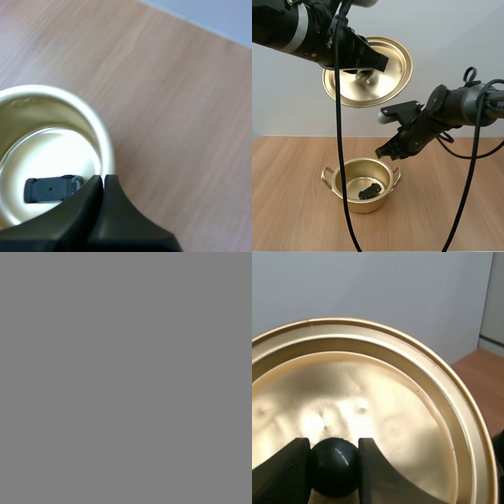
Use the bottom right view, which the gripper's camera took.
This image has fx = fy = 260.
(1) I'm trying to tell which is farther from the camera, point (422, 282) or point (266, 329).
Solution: point (422, 282)
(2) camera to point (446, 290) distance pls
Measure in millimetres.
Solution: 596
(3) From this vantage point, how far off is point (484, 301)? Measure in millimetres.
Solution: 730
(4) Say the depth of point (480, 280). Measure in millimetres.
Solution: 668
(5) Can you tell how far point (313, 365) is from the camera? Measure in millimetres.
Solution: 162
